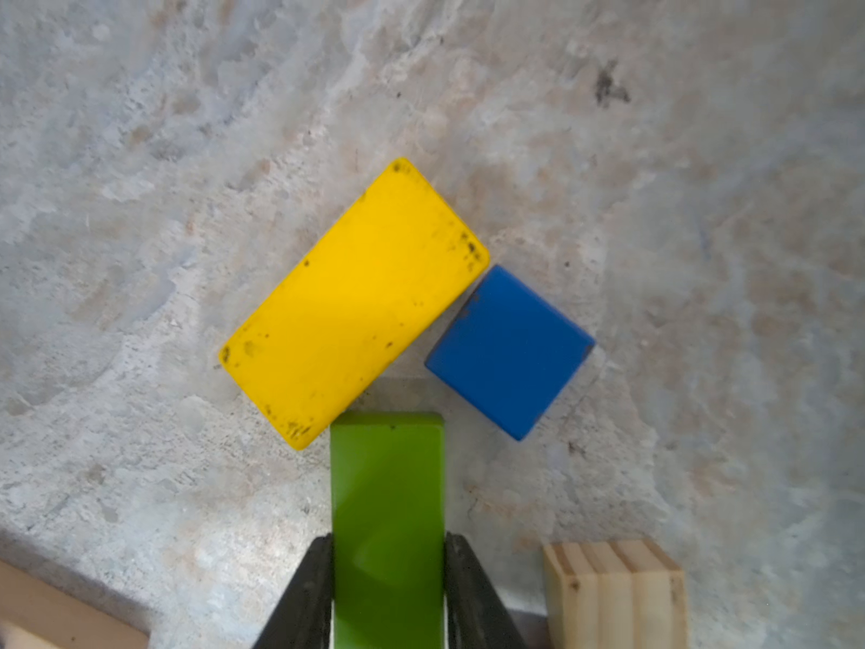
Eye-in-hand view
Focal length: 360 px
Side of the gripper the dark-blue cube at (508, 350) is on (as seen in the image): right
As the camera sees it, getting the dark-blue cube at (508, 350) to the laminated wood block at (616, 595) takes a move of 2.7 centimeters right, 5.6 centimeters down and 0.2 centimeters forward.
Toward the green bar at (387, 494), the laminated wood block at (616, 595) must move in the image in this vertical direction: up.
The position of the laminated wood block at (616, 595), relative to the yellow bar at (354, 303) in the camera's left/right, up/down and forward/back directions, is 6.3 centimeters right, 6.5 centimeters down and 1.1 centimeters forward.
